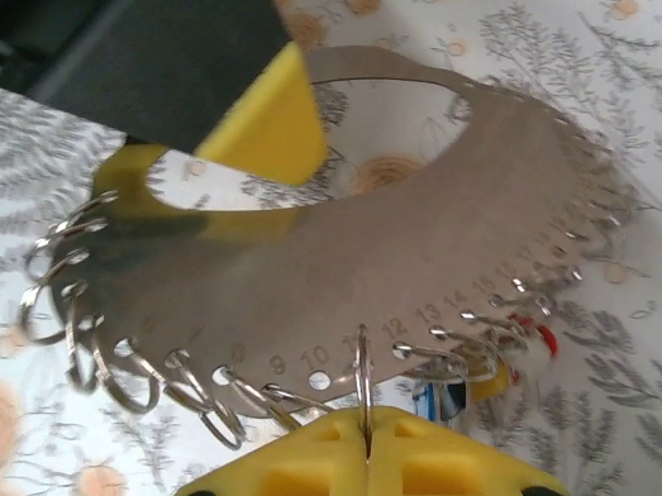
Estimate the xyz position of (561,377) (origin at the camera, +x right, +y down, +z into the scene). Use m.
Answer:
(0.088, 0.050, 0.184)

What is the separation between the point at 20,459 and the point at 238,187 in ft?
0.45

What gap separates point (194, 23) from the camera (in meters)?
0.11

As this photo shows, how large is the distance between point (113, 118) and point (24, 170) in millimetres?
166

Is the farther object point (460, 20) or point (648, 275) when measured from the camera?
point (460, 20)

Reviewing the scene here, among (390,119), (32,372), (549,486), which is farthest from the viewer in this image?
(390,119)

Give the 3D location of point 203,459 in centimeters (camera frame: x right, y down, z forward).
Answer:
(-4.7, 7.9, 18.6)

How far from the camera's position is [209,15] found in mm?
108

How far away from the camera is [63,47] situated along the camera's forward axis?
10.5 cm

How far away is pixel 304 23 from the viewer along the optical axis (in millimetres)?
261

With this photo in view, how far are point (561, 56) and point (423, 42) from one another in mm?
69

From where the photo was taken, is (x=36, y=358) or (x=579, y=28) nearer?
(x=36, y=358)

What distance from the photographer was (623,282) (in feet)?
0.64

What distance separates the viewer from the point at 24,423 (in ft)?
0.65

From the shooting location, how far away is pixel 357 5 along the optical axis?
0.861 ft

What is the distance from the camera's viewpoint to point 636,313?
0.621 feet

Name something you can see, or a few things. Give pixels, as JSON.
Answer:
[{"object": "grey ring-edged metal crescent", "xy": [370, 257]}]

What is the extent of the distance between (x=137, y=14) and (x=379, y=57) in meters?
0.17
